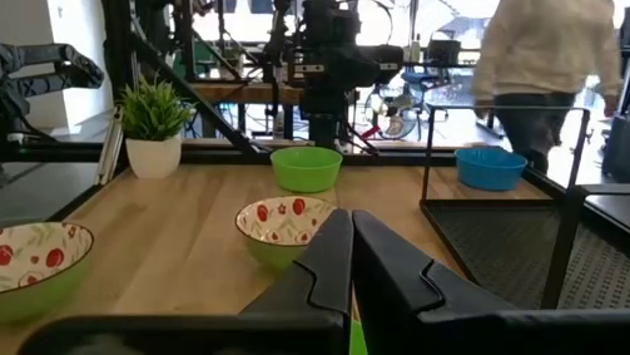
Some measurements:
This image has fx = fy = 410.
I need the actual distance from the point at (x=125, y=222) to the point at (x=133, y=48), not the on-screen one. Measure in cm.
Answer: 32.9 cm.
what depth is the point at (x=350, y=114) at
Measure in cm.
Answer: 77.3 cm.
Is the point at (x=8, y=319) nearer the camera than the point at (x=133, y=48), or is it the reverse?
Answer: The point at (x=8, y=319).
